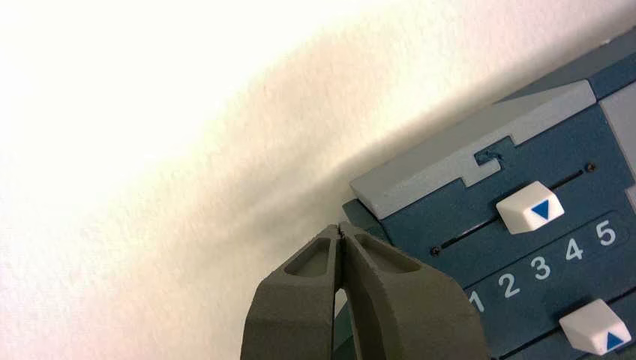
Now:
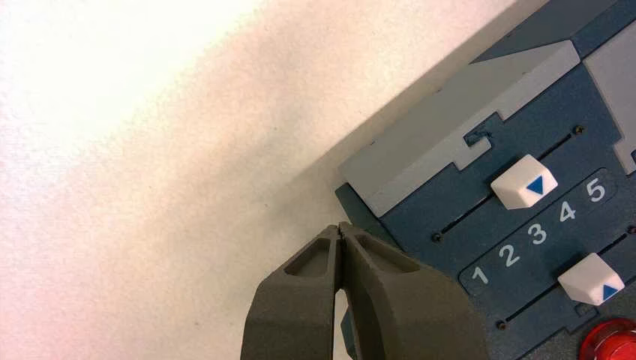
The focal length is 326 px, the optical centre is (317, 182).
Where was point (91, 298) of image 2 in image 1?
out of view
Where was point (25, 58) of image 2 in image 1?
[121, 190]
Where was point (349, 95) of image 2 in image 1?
hidden
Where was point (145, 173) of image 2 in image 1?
[213, 289]
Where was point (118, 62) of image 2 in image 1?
[197, 192]
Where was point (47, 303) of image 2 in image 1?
out of view
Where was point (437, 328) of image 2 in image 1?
on the gripper
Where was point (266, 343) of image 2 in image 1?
on the gripper
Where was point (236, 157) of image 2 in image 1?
hidden
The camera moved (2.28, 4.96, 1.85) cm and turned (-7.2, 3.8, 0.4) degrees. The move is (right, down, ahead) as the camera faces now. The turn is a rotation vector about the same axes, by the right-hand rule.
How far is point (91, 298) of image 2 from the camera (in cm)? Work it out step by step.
In image 1: out of view, so can't triangulate
Depth: about 21.2 cm
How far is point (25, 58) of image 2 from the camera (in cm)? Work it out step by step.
In image 1: (121, 190)
Lens distortion: small
With the camera's turn undone = (121, 190) rotated by (7.2, -3.8, -0.4) degrees = (89, 150)
Shift in y = 150 - 58 = 92 px
Pixels from centre = 150 - 182 = -32 px
Depth = (focal length * move down - pixels from centre * move ahead) / shift = (326 * 4.96 - (-32) * 1.85) / 92 = (1616.96 - (-59.2)) / 92 = 1676.16 / 92 = 18.2 cm
